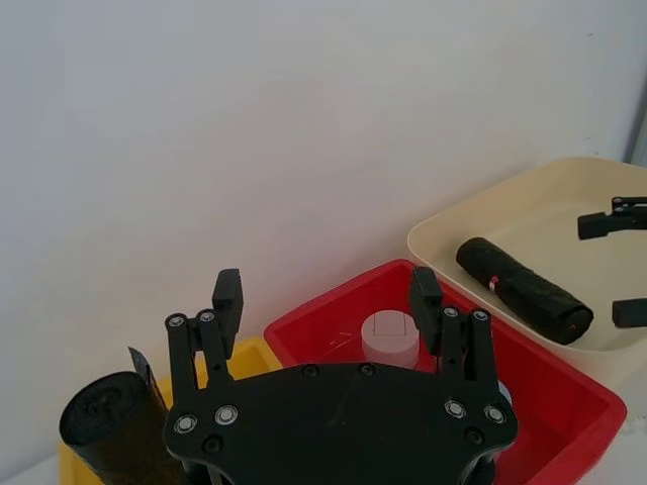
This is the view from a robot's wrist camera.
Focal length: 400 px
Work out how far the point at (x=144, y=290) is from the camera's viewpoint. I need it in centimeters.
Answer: 37.7
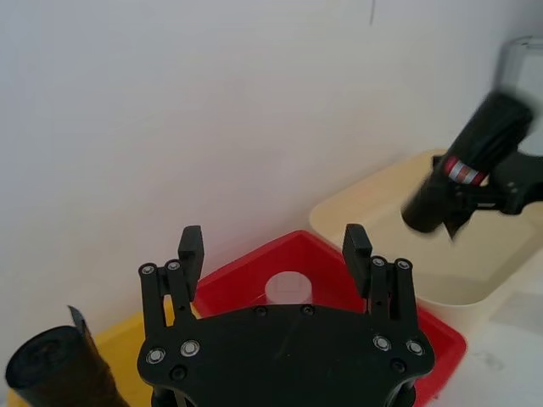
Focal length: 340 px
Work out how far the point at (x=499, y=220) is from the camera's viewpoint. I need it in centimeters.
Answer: 54.7
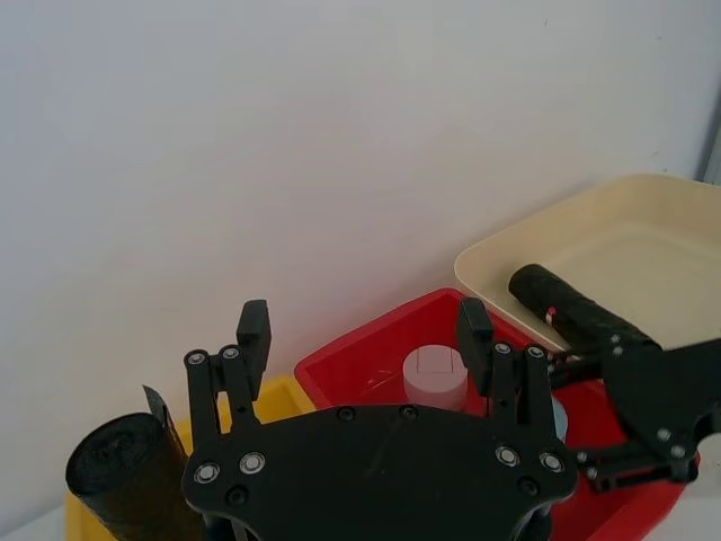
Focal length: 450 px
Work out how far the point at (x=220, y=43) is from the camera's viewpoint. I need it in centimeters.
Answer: 31.2
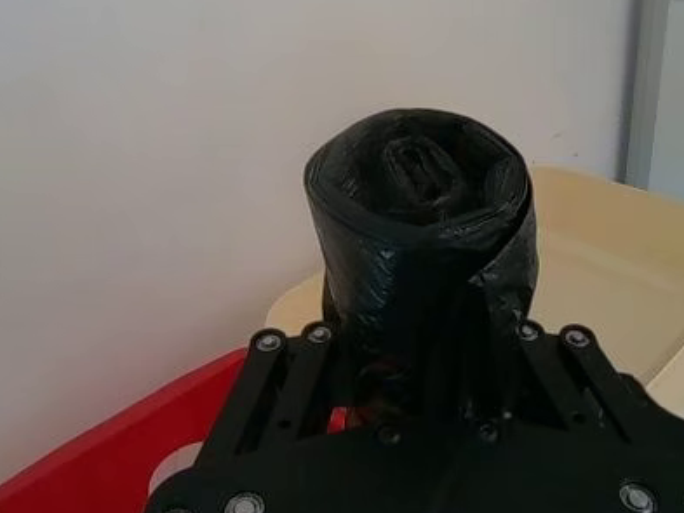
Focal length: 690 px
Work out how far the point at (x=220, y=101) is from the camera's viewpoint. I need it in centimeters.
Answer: 47.1
